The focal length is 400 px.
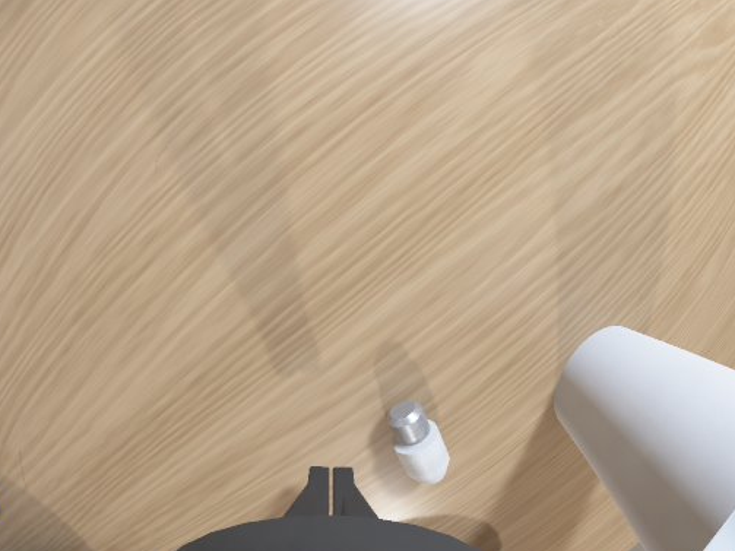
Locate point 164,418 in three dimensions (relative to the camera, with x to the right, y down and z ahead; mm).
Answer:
(-76, 54, 132)

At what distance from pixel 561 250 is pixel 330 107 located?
99 millimetres

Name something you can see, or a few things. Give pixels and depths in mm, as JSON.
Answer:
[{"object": "cup", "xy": [681, 447], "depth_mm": 87}, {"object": "plug", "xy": [417, 443], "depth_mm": 135}]

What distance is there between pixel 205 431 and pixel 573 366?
0.498 feet

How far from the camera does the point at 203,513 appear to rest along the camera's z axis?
0.481 feet

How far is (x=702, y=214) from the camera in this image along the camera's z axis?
156 millimetres

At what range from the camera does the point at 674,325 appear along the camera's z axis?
169mm

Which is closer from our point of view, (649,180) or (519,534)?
(649,180)

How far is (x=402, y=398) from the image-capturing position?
0.147m

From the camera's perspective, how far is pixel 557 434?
170 millimetres

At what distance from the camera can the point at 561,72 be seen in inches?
4.94

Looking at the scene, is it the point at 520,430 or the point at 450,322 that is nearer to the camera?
the point at 450,322

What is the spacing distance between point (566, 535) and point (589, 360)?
149 millimetres

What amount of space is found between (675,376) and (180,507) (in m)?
0.204

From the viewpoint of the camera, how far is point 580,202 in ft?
0.459

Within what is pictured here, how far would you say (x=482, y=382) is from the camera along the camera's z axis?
152 mm

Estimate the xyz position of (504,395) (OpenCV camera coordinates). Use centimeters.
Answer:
(5.8, 4.9, 15.6)
